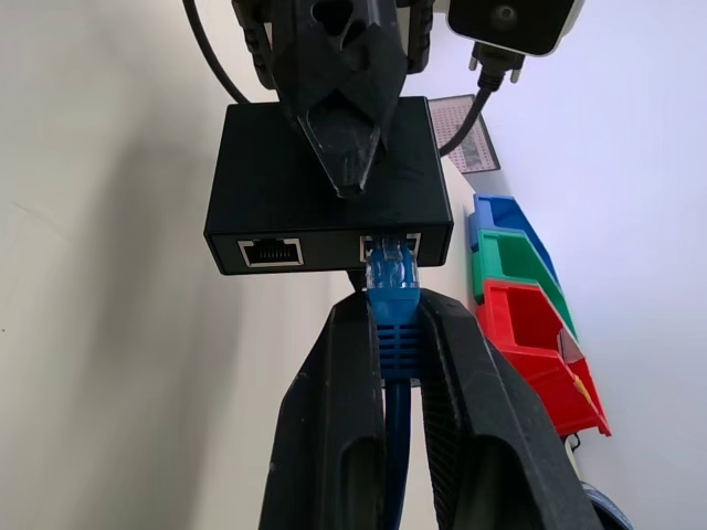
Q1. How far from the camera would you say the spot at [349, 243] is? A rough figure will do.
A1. About 114mm

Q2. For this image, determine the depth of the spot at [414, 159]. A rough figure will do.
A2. About 122mm

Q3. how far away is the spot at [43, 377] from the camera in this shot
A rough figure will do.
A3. About 145mm

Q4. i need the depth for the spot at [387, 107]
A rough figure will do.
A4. About 86mm

